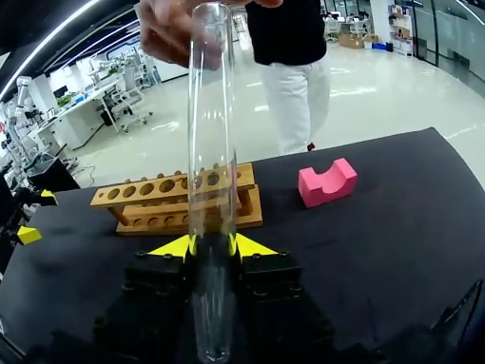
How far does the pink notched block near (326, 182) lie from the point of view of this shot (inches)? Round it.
11 in.
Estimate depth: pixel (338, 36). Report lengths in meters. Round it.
4.14 m.
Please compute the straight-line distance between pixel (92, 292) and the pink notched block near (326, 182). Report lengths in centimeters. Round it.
39 cm.
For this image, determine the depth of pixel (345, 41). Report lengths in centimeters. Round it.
401 cm.
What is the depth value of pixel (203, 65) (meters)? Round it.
0.08 m.
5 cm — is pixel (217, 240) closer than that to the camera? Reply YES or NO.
NO.
